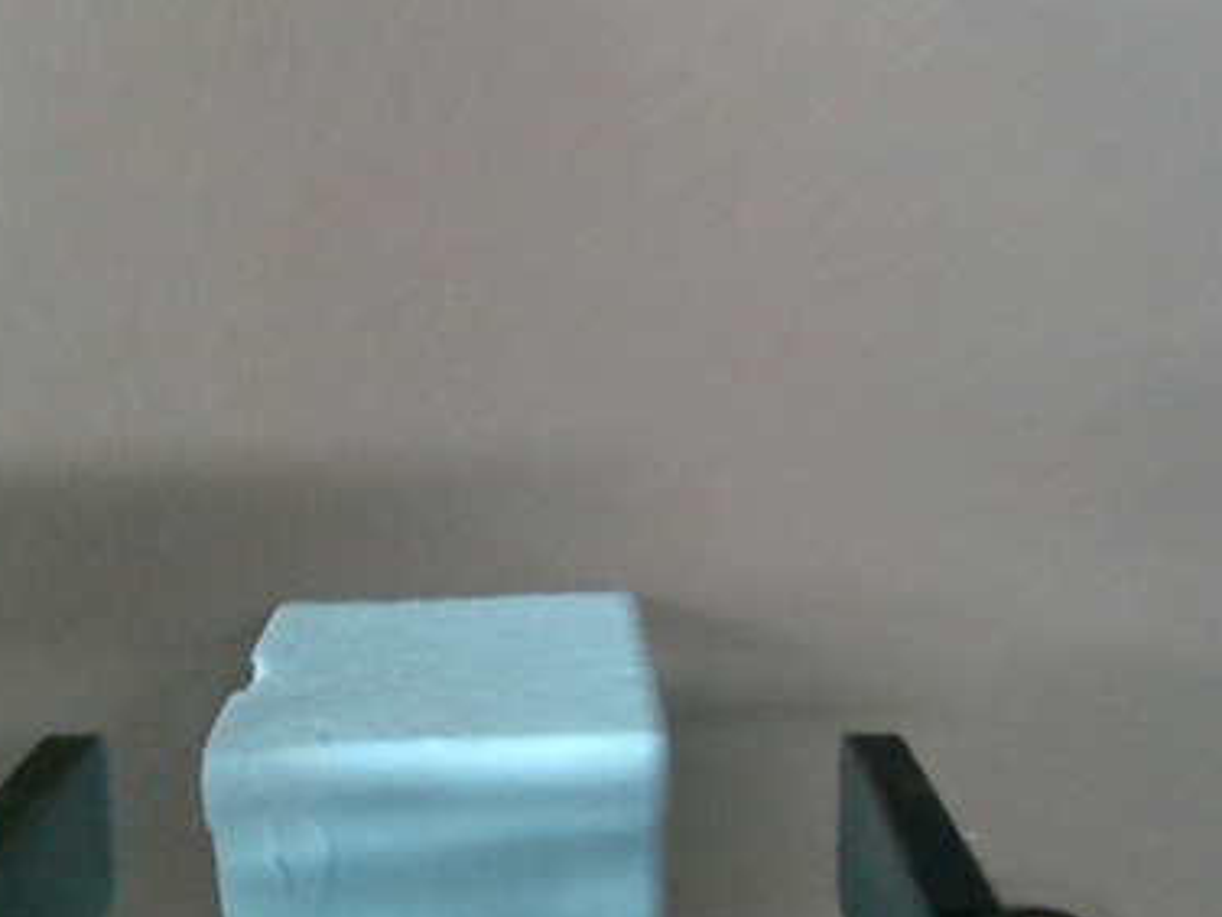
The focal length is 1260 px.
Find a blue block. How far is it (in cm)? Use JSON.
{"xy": [437, 856], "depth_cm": 15.3}
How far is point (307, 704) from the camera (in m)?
0.167
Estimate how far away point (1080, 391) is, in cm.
21.2
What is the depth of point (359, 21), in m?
0.202
